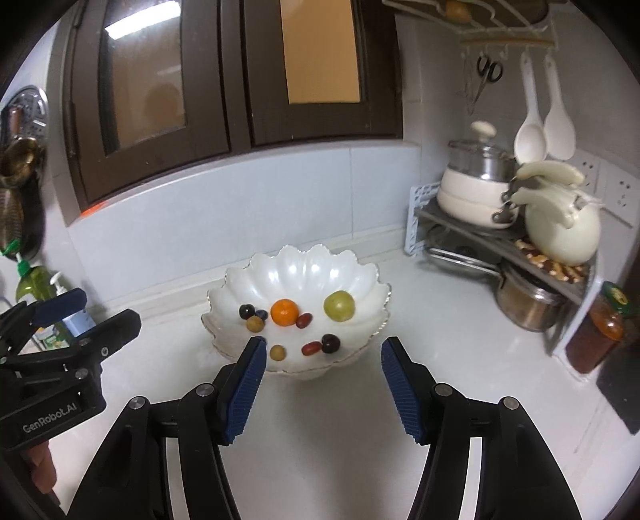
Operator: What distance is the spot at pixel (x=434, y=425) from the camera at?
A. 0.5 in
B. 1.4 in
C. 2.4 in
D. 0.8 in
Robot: C
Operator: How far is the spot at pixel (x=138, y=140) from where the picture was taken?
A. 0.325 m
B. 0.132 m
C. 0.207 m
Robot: A
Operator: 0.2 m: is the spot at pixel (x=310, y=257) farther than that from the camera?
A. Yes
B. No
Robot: A
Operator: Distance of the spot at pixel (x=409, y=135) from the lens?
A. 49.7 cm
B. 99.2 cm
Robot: A
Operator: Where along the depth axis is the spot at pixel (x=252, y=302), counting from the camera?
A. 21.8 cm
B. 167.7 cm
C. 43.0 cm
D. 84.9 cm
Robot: C
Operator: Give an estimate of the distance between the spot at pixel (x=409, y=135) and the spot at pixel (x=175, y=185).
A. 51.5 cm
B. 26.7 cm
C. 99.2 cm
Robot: A
